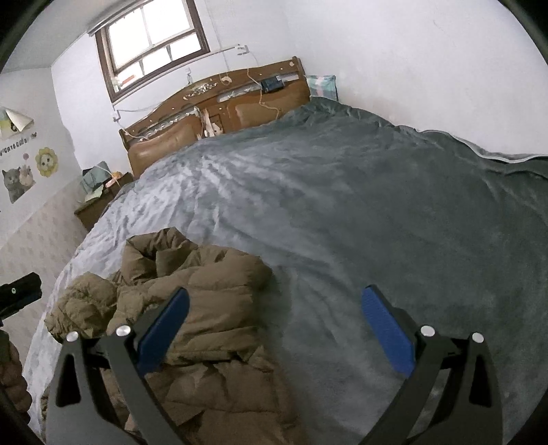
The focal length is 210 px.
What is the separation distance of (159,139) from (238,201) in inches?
58.59

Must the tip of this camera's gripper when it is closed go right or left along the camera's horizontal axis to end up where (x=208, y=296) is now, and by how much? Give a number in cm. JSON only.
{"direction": "left", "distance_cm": 9.6}

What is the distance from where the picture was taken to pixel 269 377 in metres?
0.19

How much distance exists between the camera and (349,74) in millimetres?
943

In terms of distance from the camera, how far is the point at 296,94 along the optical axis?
1479 mm

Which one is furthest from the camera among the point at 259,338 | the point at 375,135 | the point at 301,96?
the point at 301,96

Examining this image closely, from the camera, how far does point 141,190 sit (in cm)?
114.9

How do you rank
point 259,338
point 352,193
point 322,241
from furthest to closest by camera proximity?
point 352,193 > point 322,241 > point 259,338

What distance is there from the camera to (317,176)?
590 mm

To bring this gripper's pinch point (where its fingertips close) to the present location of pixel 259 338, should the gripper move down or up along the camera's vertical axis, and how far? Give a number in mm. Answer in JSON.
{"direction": "down", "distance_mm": 109}

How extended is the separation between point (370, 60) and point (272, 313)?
1.13 m

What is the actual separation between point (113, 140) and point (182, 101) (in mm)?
832

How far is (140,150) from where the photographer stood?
1562mm

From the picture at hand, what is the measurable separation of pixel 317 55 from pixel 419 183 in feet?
4.40

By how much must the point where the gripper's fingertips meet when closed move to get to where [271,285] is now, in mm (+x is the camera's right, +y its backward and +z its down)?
(-8, -211, 61)

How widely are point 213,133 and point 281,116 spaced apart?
0.57 m

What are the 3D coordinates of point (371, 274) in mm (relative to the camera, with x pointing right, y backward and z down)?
(144, -291, 73)

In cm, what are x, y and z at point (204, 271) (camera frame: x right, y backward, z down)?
(-11.3, -31.8, 7.1)

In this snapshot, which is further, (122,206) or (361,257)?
(122,206)

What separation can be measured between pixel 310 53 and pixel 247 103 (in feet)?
2.21

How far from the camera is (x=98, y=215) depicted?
145.7 cm

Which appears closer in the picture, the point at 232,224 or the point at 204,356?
the point at 204,356

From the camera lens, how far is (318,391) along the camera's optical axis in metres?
0.18

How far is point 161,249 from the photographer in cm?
42.8

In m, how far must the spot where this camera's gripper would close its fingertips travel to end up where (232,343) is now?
0.15

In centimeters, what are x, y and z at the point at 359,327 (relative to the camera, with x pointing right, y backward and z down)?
(10.7, -23.3, 12.9)
